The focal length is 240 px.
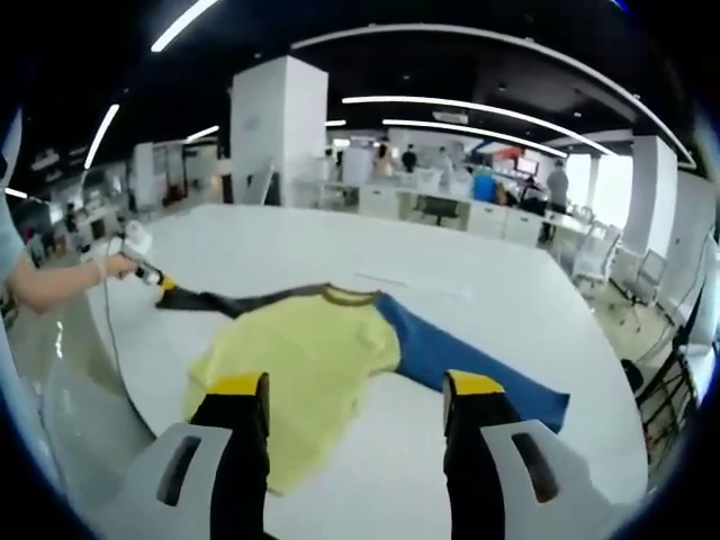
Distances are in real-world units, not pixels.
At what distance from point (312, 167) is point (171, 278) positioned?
2494mm

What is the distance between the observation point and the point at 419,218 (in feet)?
11.503

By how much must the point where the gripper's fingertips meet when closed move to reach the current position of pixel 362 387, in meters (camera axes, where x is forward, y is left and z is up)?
(0.182, 0.002, -0.110)

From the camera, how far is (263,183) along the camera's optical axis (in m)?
1.560

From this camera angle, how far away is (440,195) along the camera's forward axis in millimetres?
2247

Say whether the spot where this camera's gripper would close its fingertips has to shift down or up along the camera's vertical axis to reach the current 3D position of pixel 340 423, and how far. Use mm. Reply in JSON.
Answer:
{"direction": "down", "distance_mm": 134}

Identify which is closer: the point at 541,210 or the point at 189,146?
the point at 541,210

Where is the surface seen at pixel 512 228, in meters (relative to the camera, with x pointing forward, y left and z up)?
(2.009, -1.574, 0.421)

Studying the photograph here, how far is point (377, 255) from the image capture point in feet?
2.464

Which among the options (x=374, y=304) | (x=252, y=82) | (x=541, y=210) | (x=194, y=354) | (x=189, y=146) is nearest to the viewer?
(x=194, y=354)

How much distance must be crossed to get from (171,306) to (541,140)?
877.0 cm

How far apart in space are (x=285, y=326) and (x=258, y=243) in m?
0.505

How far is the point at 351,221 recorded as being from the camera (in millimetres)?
1118

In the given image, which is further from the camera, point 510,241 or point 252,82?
point 252,82

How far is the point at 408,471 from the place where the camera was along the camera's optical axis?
0.648ft

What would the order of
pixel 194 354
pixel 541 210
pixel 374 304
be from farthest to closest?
pixel 541 210 > pixel 374 304 > pixel 194 354

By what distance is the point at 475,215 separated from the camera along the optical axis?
2.130 metres

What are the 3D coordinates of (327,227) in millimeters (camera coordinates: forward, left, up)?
(1006, 121, 184)

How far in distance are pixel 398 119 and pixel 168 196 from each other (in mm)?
7304

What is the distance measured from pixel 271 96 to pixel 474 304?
3204 mm

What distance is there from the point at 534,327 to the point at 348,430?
458 mm

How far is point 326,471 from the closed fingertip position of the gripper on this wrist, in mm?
193

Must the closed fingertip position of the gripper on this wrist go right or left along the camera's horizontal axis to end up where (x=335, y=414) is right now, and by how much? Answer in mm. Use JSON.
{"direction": "left", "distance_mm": 37}

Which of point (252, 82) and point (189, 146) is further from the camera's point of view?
point (189, 146)

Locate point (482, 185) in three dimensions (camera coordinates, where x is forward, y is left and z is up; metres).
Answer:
(2.118, -1.306, 0.889)

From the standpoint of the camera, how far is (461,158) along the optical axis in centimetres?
689.4

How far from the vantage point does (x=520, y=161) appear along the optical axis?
12.507ft
